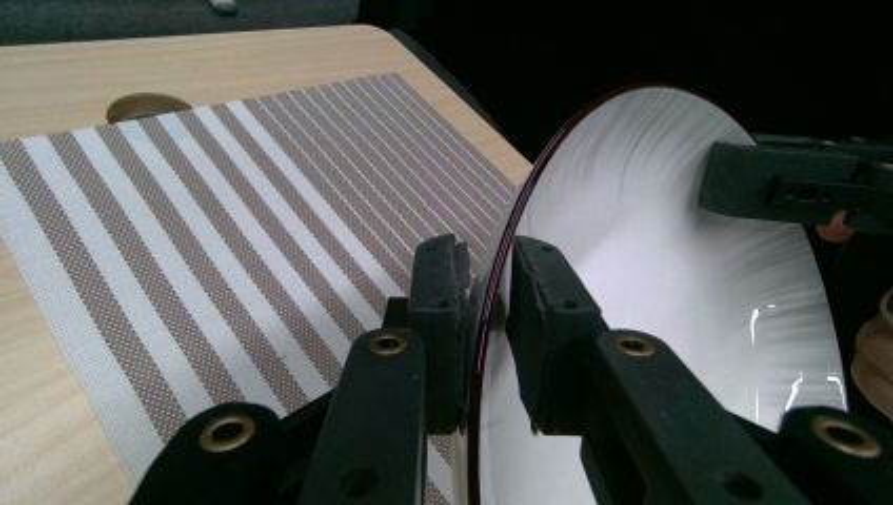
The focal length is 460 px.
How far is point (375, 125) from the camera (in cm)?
35.9
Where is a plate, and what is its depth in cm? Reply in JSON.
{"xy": [702, 278], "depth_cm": 18.2}
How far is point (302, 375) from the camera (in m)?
0.221
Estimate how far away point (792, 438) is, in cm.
5.5
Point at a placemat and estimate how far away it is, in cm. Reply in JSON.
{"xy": [217, 226], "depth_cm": 25.4}
